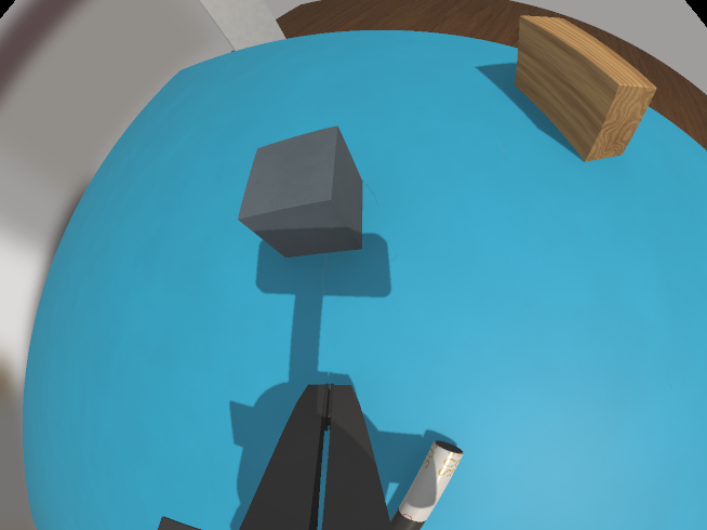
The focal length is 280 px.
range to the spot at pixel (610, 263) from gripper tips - 16 cm
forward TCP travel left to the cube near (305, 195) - 3 cm
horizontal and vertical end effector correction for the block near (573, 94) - 14 cm right, then 15 cm up
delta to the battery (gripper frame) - 4 cm right, then 2 cm down, then 4 cm back
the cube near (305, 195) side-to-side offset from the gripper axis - 1 cm left
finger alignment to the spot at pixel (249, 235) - 6 cm left, then 5 cm up
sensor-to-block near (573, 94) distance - 10 cm
